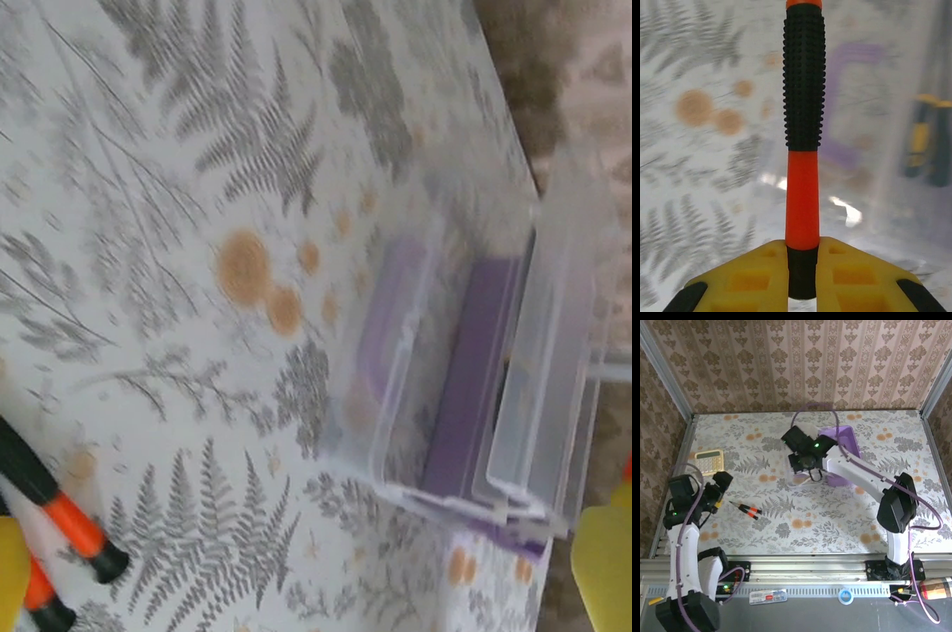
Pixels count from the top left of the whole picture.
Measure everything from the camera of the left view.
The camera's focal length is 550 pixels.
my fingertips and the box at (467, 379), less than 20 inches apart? Yes.
